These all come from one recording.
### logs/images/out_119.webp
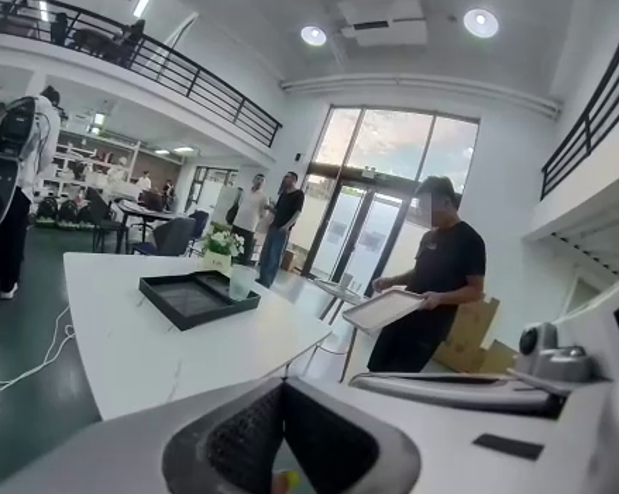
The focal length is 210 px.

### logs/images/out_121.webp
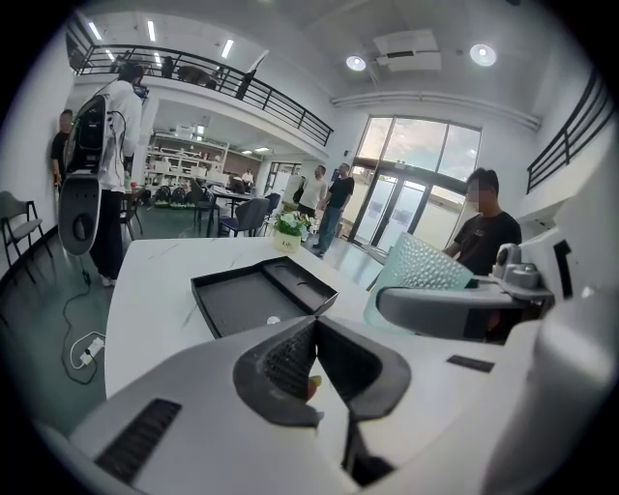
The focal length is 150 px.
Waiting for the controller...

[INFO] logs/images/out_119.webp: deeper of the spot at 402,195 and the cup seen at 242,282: The spot at 402,195.
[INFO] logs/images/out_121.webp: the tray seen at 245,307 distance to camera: 0.29 metres.
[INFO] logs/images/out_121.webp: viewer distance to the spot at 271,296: 0.34 metres.
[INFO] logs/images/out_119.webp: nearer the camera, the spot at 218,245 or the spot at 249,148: The spot at 218,245.
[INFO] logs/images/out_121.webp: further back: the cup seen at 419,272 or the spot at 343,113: The spot at 343,113.
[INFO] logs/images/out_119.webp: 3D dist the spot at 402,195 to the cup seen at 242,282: 4.37 metres.
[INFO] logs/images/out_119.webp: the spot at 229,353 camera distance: 0.38 metres.
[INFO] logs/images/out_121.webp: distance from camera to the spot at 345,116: 4.04 metres.
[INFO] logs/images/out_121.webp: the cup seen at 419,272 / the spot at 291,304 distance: 0.31 metres.
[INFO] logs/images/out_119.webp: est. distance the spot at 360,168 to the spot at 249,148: 2.57 metres.
